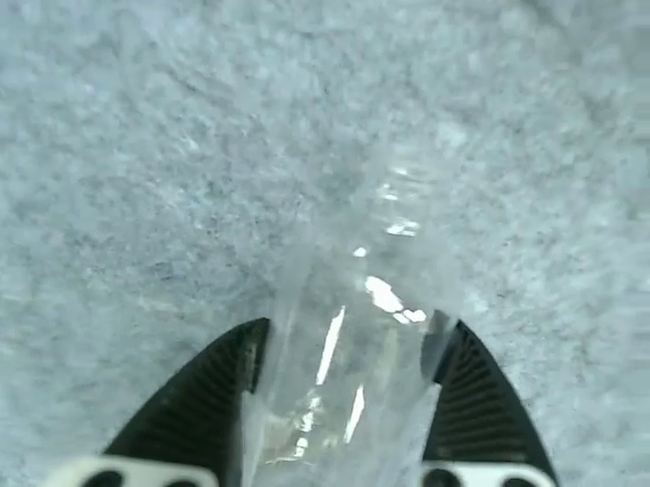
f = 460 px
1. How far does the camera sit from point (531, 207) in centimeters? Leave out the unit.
11.3
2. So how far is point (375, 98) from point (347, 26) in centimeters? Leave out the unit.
1.6
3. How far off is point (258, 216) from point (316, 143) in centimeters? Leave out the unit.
2.4
